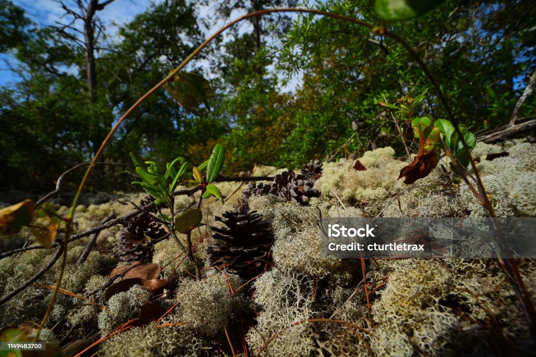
> Give the depth of the point at (526,257) relative to the camera. [inches]
The depth is 8 inches.
> Please identify which of the pine cone at pixel (241,243) and the pale green lichen at pixel (210,302) is nearest the camera.
The closer one is the pale green lichen.
> The point at (354,304) closer than 6 inches to the lens? Write 1 for yes and 0 for no.
0
> Quick one: depth of the point at (528,229) (inches)?
Looks like 9 inches.
> How far away from the viewer does the point at (533,231) sit (inches)?
It's 9 inches away.
